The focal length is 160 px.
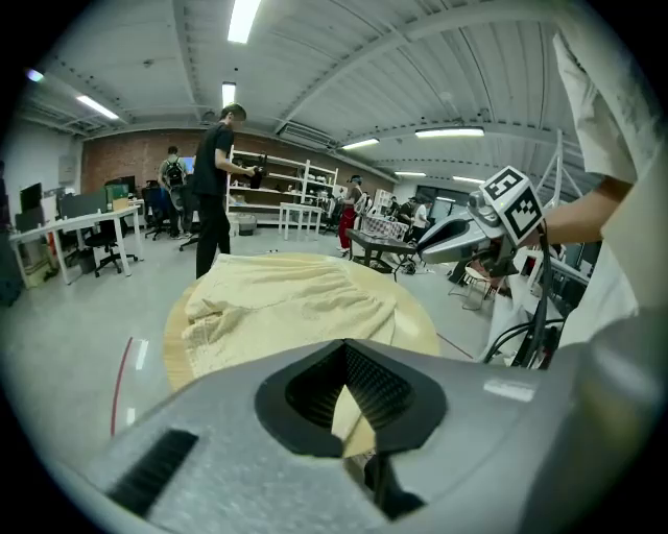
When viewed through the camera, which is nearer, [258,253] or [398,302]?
[398,302]

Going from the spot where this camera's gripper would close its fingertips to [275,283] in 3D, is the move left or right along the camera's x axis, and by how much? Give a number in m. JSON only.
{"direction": "left", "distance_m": 0.166}

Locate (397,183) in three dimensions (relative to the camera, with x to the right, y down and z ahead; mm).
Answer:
(2477, -3355, 6055)

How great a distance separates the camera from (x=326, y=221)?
474.4 cm

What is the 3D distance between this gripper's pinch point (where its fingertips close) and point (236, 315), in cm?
21.8

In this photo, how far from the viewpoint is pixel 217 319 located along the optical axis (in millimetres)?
202

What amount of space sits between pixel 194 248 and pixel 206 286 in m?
2.65

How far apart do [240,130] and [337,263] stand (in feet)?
15.97

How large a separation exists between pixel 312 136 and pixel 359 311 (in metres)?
4.78

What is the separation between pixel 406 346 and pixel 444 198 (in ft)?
21.69

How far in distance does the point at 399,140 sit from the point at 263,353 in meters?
4.75

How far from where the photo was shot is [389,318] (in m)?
0.33

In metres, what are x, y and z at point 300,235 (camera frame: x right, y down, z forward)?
(-0.980, -0.670, 3.863)

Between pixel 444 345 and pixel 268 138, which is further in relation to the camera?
pixel 268 138

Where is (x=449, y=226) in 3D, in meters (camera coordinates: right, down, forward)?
(0.180, -0.057, 0.222)

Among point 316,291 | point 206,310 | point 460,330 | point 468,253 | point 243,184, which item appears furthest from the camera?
point 243,184

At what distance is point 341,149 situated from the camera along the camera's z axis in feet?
15.07

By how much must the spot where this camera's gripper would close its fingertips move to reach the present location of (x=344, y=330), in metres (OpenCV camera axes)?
(0.003, 0.072, 0.163)

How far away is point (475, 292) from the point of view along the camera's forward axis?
2.45 metres

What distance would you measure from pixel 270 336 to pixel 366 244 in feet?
4.08

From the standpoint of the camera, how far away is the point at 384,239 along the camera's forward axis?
165.7 cm

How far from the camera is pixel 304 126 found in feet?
9.99

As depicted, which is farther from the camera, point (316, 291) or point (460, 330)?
point (460, 330)

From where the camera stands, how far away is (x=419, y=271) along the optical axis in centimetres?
293.8

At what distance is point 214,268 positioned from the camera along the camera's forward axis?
0.37 metres

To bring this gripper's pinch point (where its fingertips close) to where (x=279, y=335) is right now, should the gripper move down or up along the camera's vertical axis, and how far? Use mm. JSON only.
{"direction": "down", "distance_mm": 64}

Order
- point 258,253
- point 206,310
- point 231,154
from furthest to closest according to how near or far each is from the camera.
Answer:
point 231,154 > point 258,253 > point 206,310
